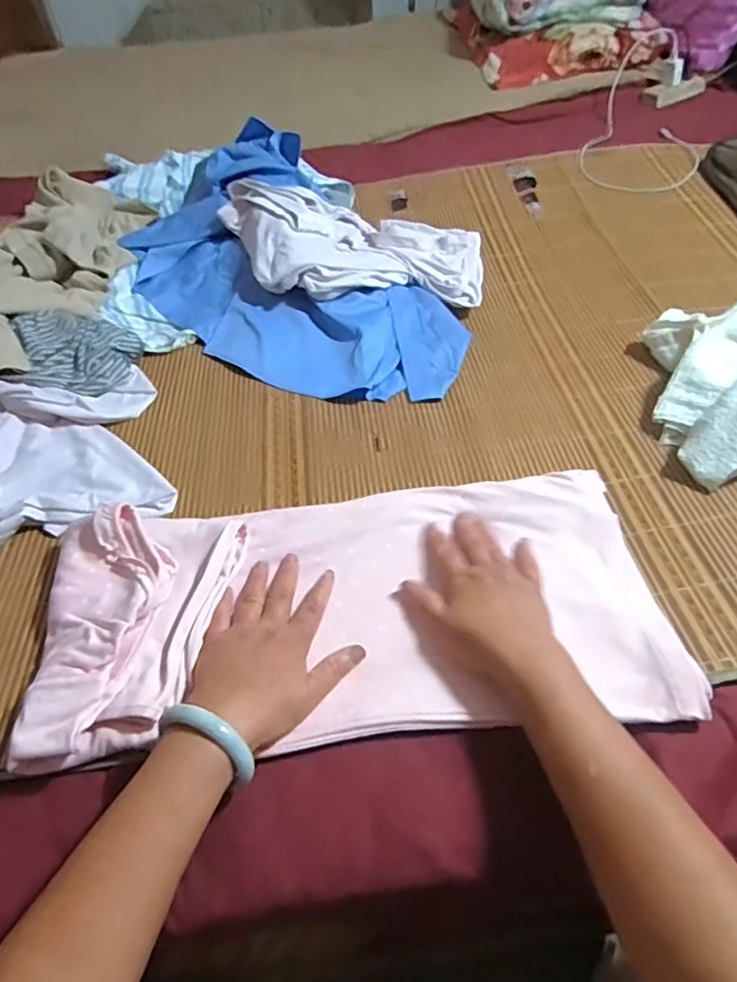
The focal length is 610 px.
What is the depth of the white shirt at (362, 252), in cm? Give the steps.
Edges: (221, 222), (482, 260)
Real span ≈ 38.2 cm
Span in the image = √((482 − 221)² + (260 − 222)²) = 264 px
Distance = focal length × real span / span in the image = 610 × 38.2 / 264 = 88.3 cm
